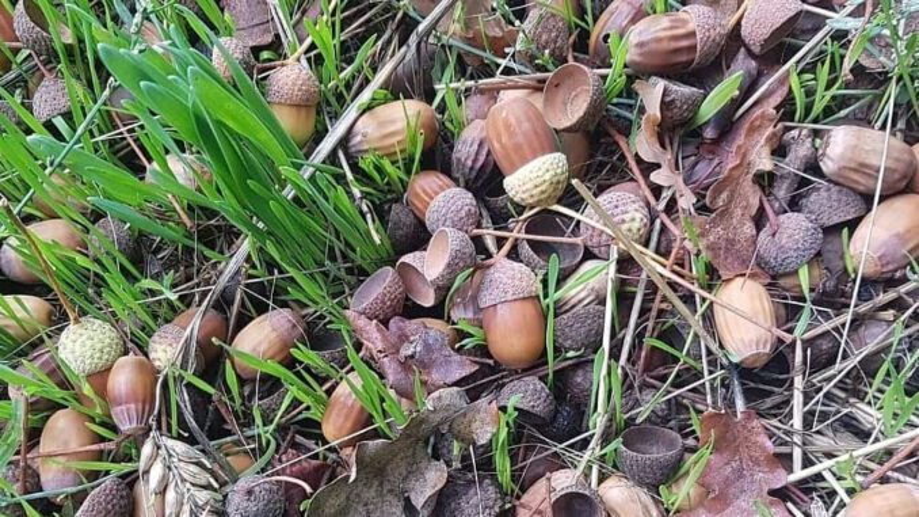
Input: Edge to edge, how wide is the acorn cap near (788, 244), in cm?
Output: 1.8
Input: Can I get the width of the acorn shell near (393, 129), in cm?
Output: 1.6
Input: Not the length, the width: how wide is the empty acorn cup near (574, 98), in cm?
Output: 1.7
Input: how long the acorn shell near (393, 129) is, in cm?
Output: 2.6
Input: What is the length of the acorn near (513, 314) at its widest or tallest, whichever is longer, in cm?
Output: 2.8
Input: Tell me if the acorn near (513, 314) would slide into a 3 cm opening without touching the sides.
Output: Yes
